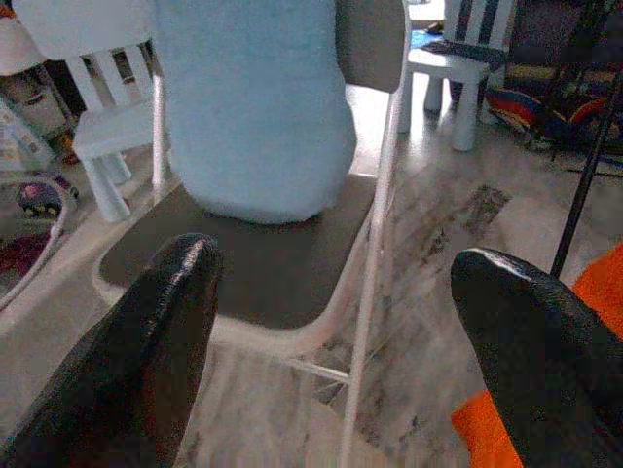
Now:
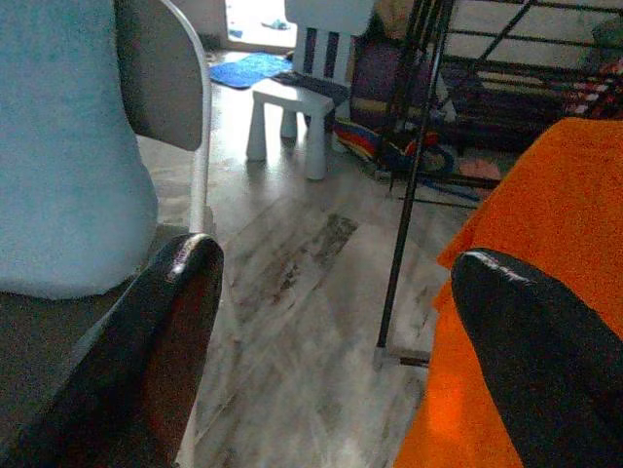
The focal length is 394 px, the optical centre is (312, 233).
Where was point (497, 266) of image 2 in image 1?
on the gripper
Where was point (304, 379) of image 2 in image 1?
[454, 339]
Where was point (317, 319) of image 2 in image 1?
hidden
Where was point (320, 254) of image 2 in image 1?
[469, 224]
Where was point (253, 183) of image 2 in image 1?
[399, 153]
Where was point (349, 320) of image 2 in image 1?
hidden
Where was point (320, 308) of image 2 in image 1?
hidden
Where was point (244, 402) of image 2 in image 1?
[395, 351]
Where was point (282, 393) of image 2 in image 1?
[432, 348]
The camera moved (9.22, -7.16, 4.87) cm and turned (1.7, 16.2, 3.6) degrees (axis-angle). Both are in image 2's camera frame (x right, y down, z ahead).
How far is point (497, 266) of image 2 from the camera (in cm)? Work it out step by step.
Match in image 1: it moves with the camera, so can't triangulate
Depth ≈ 8.6 cm
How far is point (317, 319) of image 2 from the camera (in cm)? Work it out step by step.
Match in image 1: hidden, so can't triangulate
Depth ≈ 95.4 cm
